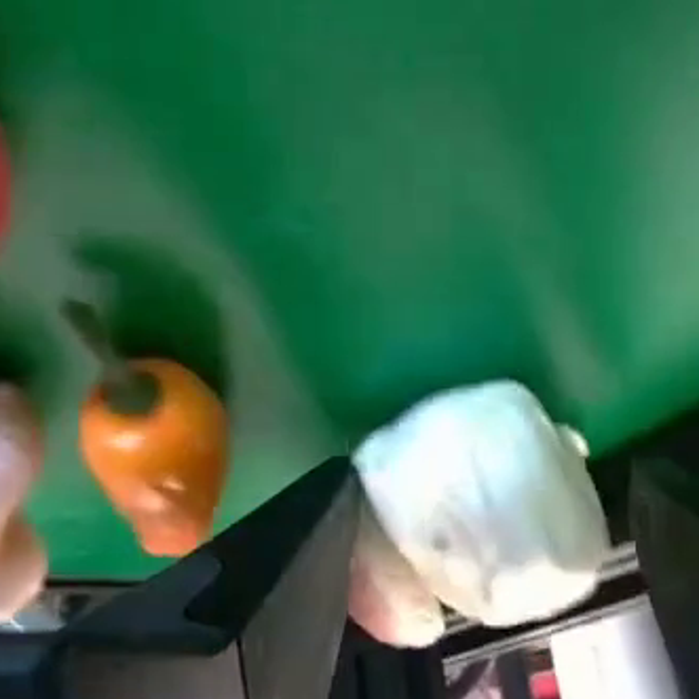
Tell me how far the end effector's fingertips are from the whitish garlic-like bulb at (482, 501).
1.7 cm
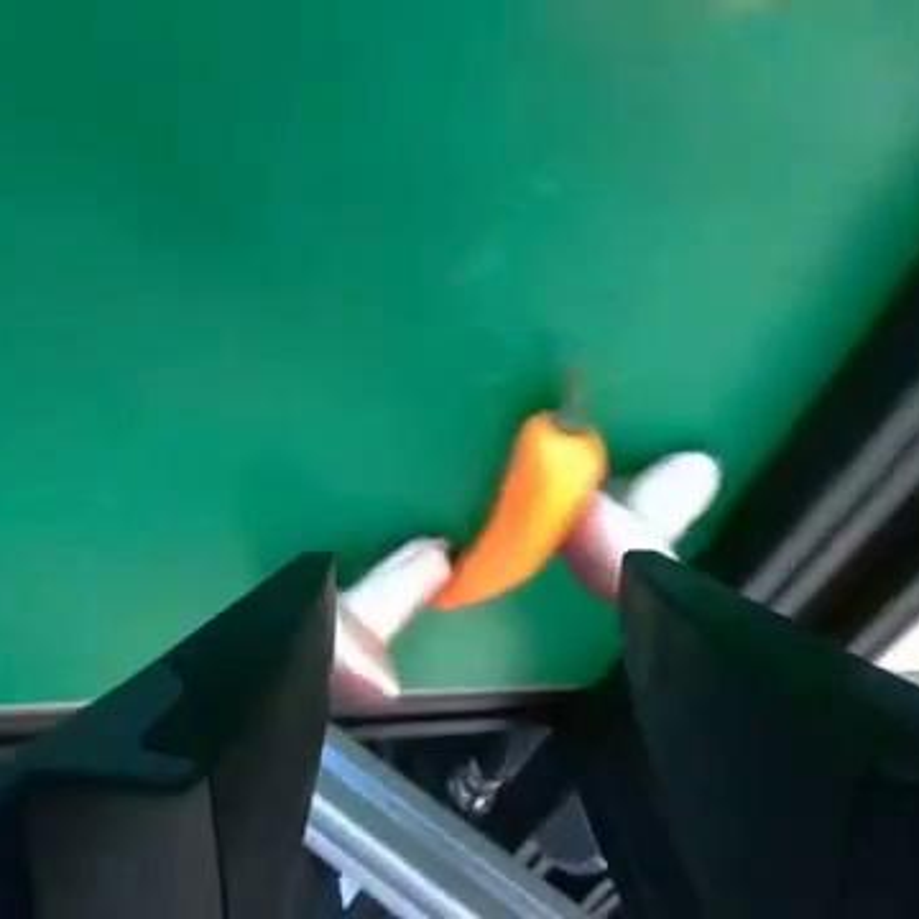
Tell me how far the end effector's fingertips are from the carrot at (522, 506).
4.6 cm
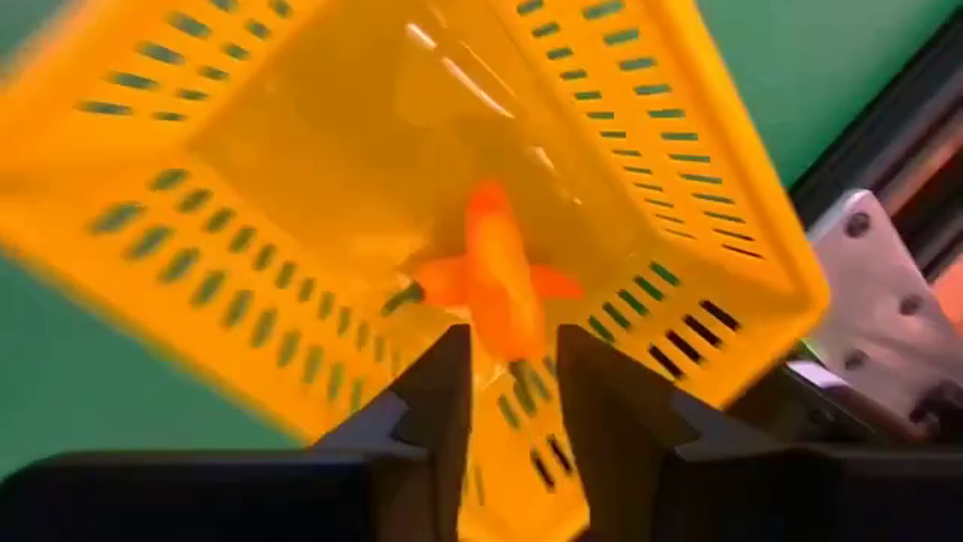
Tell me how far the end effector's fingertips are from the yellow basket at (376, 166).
6.8 cm
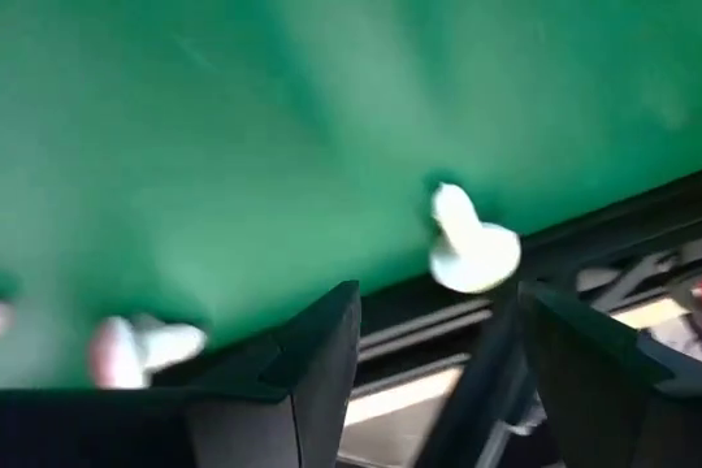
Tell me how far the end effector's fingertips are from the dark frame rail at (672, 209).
10.0 cm
